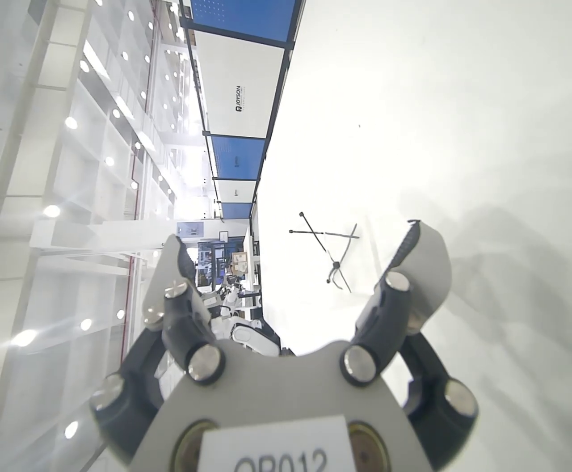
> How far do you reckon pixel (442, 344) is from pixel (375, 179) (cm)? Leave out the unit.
12.6
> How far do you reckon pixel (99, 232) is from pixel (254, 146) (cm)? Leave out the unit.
520.1
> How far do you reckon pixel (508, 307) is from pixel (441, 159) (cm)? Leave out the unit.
8.1
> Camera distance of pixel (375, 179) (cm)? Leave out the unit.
17.6
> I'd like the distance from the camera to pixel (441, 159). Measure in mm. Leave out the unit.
118
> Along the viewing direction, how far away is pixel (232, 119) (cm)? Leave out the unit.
277.2
